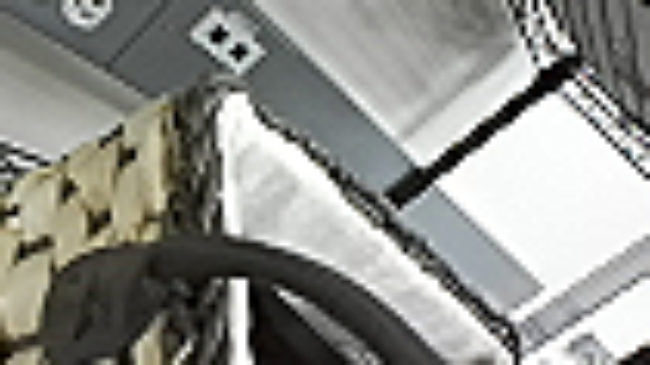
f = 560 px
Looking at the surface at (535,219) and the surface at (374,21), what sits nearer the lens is the surface at (374,21).
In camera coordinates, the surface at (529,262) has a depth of 53.4 in.
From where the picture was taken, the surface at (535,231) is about 48.6 in away.
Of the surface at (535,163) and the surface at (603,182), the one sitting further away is the surface at (603,182).
